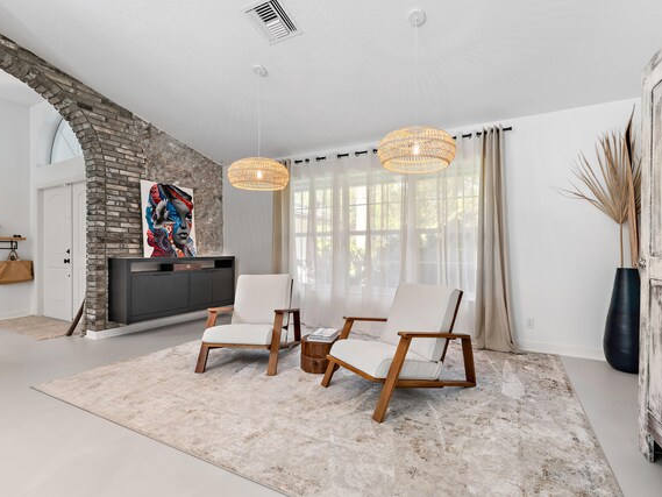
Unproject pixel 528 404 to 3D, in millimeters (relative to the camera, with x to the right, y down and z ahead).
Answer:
(1386, 1091, 2346)

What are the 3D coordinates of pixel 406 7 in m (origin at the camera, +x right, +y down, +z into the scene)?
(0.56, -1.76, 2.49)

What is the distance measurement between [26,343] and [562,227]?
596cm

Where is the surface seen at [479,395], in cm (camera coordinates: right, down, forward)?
(111, 109, 251)

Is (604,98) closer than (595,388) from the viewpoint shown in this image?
No

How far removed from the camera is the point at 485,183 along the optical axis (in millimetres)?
3662

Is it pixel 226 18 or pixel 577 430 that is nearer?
pixel 577 430

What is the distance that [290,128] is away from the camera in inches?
175

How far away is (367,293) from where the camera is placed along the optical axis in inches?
174

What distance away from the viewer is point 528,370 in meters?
3.00

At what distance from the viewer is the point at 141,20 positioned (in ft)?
10.0

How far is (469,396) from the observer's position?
2493 millimetres

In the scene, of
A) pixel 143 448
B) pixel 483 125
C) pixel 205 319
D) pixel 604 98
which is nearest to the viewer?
pixel 143 448

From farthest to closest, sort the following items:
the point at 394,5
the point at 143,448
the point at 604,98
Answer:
the point at 604,98
the point at 394,5
the point at 143,448

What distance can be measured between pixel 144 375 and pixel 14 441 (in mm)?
1014

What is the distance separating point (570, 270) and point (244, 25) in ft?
12.6

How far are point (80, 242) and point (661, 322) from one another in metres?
6.33

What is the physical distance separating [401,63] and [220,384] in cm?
315

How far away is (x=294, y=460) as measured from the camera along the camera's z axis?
178cm

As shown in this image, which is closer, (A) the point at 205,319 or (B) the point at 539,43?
(B) the point at 539,43

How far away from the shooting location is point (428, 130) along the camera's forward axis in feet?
7.72

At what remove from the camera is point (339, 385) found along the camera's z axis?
2.74 metres

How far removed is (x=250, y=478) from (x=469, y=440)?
1.20 m
